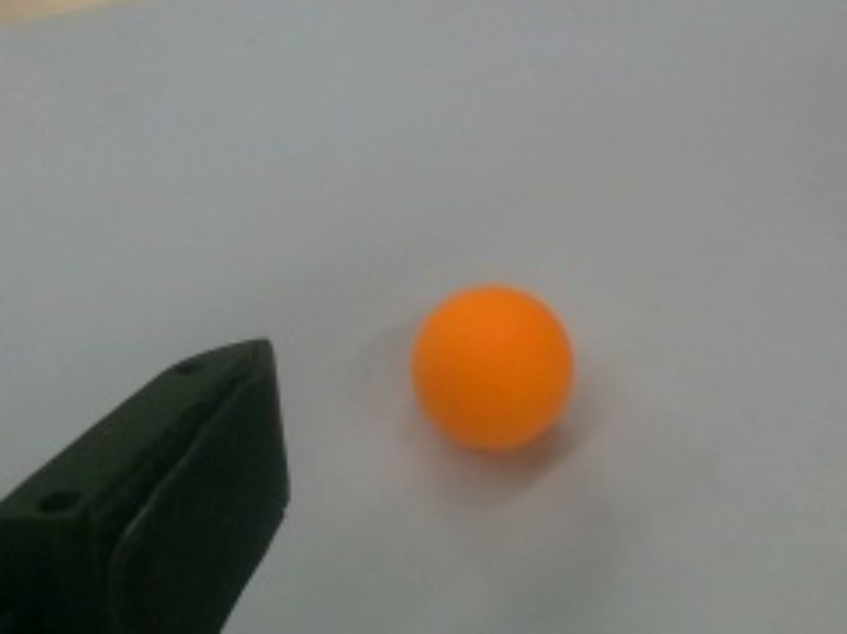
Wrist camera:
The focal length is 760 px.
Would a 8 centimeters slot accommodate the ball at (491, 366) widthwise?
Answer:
Yes.
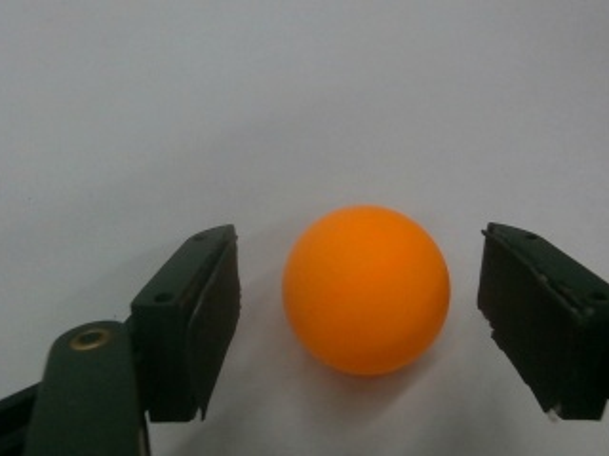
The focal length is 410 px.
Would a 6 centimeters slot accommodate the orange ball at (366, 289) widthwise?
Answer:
Yes.
